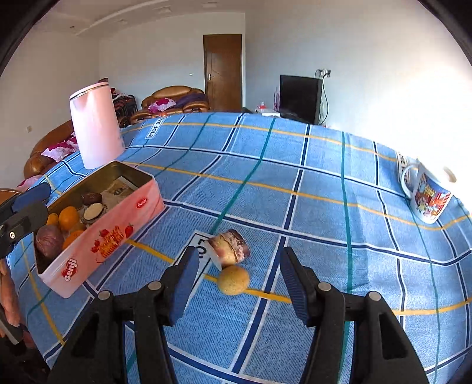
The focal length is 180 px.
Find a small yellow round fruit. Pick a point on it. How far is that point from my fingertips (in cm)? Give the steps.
Where the fingertips would meet: pixel (239, 253), depth ≈ 12.9 cm
Small yellow round fruit: pixel (234, 280), depth ≈ 13.8 cm
Ahead = object depth - fingertip depth = 13.8 - 12.9 = 0.9 cm
Right of the fingertips ≈ -0.5 cm
Down from the fingertips ≈ 2.5 cm
Straight-line distance = √(ahead² + right² + down²) = √(0.9² + (-0.5)² + 2.5²) = 2.7 cm
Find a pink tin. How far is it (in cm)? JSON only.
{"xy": [103, 242], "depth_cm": 16.0}
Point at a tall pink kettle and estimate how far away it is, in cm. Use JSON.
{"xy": [96, 125], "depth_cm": 31.4}
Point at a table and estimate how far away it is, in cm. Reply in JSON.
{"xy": [295, 165], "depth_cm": 31.4}
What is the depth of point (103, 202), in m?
0.25
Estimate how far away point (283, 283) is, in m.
0.15
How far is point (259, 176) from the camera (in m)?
0.29
